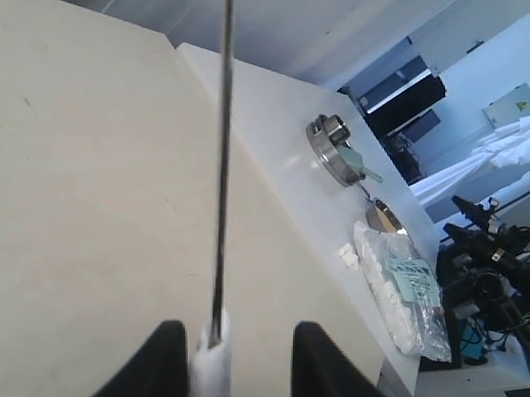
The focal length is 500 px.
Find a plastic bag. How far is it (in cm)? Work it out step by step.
Pixel: (402, 281)
Opposite edges: (381, 233), (435, 359)
Span in the image = √((435 − 381)² + (359 − 233)²) = 137 px
Physical span ≈ 27.2 cm
Depth = focal length × physical span / span in the image = 500 × 27.2 / 137 = 99.3 cm
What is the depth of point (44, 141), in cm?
49.3
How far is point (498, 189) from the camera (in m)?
3.58
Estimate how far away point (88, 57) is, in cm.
66.2
